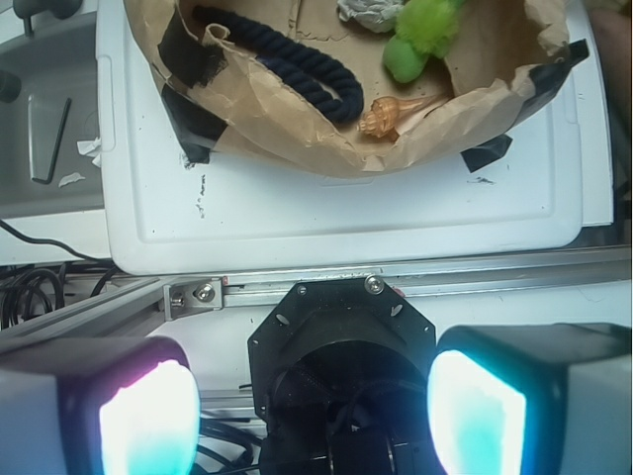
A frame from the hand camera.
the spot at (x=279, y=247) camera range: 30 centimeters
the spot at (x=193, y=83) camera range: 18 centimeters
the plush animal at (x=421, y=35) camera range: 24 centimeters
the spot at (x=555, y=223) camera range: 28 centimeters
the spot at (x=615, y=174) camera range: 27 centimeters
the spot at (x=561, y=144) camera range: 28 centimeters
